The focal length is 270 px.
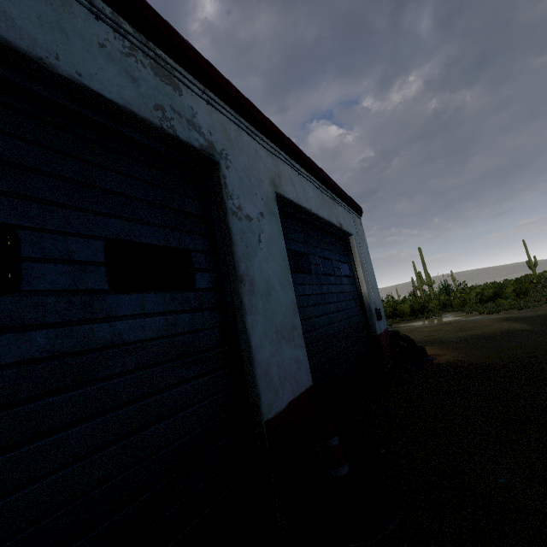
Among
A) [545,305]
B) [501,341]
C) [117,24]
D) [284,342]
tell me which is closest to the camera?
[117,24]

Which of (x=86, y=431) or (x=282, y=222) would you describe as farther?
(x=282, y=222)

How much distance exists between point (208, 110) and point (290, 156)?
5.87ft

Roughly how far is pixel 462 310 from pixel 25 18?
27385 mm

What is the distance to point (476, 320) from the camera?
1360 centimetres

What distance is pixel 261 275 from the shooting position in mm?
2752

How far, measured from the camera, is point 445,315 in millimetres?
22172

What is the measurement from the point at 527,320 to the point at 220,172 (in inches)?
556

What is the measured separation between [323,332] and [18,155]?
3.73 meters

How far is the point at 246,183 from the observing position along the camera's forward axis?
2.95 metres

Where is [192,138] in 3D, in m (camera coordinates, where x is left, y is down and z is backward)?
(0.70, -1.16, -2.37)

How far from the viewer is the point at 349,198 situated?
682cm

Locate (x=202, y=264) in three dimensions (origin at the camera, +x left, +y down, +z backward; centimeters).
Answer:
(60, -8, -234)

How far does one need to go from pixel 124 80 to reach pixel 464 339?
11263mm

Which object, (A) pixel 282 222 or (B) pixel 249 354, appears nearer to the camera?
(B) pixel 249 354

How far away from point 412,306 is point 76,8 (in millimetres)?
26340

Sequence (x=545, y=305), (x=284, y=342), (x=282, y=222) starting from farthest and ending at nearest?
(x=545, y=305) > (x=282, y=222) > (x=284, y=342)

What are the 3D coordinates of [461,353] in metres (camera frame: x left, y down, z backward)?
(-4.89, 2.08, -7.12)

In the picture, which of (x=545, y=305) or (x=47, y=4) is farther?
(x=545, y=305)

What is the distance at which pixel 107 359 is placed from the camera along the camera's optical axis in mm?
1537

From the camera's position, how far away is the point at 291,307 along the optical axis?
10.3 feet

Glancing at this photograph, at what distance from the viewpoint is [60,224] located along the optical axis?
1.50 meters

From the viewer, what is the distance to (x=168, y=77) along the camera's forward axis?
7.53ft
